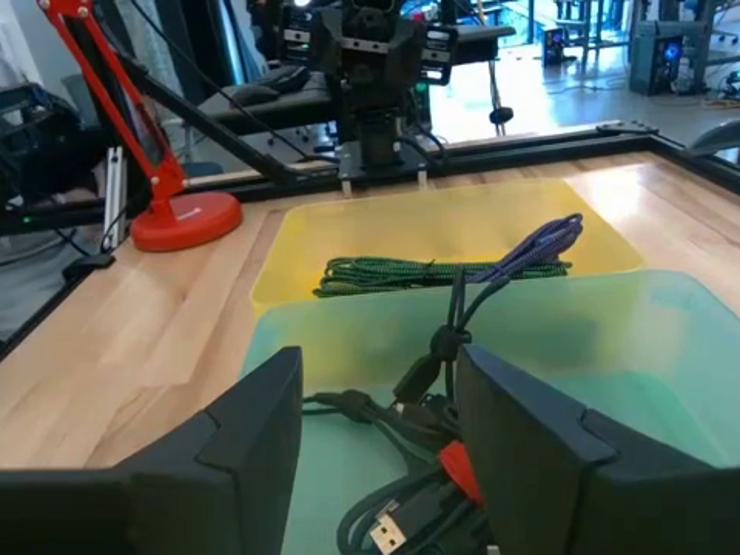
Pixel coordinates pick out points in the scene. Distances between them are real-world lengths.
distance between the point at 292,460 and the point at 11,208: 0.855 meters
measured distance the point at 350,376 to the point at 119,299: 0.300 meters
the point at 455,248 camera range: 0.515 meters
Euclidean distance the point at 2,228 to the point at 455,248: 0.700 meters
